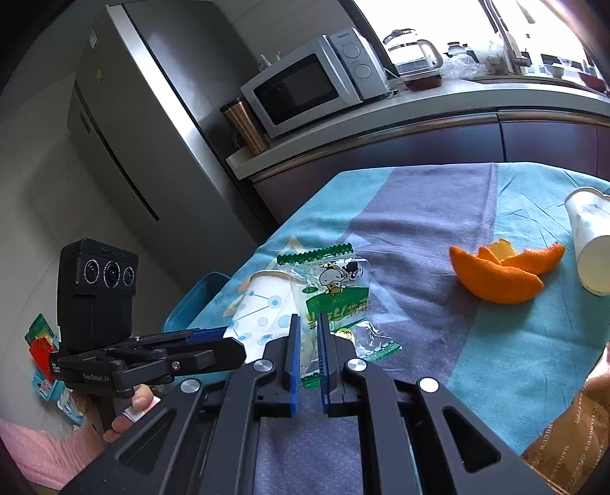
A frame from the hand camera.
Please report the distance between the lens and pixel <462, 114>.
Depth: 34.4 cm.

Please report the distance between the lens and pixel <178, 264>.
Depth: 116.2 cm.

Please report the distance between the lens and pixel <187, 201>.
Depth: 74.1 cm.

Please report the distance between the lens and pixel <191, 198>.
Depth: 72.2 cm.

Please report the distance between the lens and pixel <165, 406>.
Depth: 5.2 cm.

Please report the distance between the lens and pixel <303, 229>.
Depth: 32.9 cm.

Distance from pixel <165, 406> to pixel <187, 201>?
approx 83.3 cm

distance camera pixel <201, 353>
11.2 cm, roughly.

